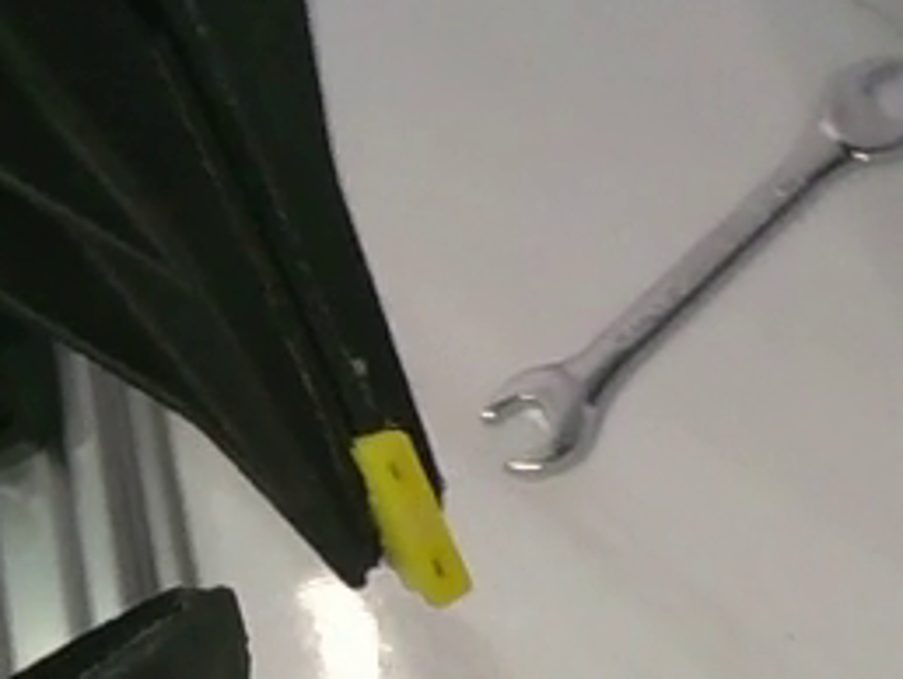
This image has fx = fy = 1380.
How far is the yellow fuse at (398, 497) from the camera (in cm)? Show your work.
Actual size ≈ 2.0 cm
Edge pixels: (373, 436), (443, 604)
Apparent size = √((443 − 373)² + (604 − 436)²) = 182 px
Distance = focal length × actual size / apparent size = 1380 × 2.0 / 182 = 15.2 cm
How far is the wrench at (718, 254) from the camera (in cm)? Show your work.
Actual size ≈ 14.3 cm
Edge pixels: (535, 422), (882, 106)
Apparent size = √((882 − 535)² + (422 − 106)²) = 469 px
Distance = focal length × actual size / apparent size = 1380 × 14.3 / 469 = 42.1 cm
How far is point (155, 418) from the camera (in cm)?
45.5
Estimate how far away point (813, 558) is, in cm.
37.7
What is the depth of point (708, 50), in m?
0.447
